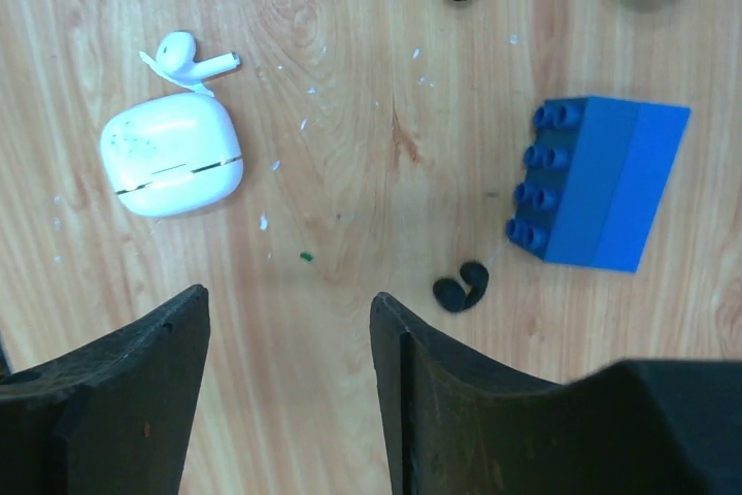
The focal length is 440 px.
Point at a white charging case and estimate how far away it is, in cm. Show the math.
Position in the image: (172, 159)
Endpoints: (107, 174), (236, 135)
Size in pixels = sqrt((236 - 107)**2 + (174 - 135)**2) = 135 px
Physical size ~ 5.3 cm
Depth = focal length * physical size / size in pixels = 440 * 5.3 / 135 = 17.3 cm
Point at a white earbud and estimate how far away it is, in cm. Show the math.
Position in the image: (174, 66)
Endpoints: (178, 85), (195, 45)
Size in pixels = sqrt((195 - 178)**2 + (85 - 45)**2) = 43 px
Physical size ~ 1.8 cm
Depth = focal length * physical size / size in pixels = 440 * 1.8 / 43 = 18.4 cm
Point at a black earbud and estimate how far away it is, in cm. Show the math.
Position in the image: (457, 301)
Endpoints: (439, 303), (488, 272)
Size in pixels = sqrt((488 - 439)**2 + (303 - 272)**2) = 58 px
Physical size ~ 2.6 cm
Depth = focal length * physical size / size in pixels = 440 * 2.6 / 58 = 19.7 cm
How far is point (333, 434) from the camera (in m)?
0.233
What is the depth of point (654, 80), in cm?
18.5
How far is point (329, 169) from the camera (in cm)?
19.5
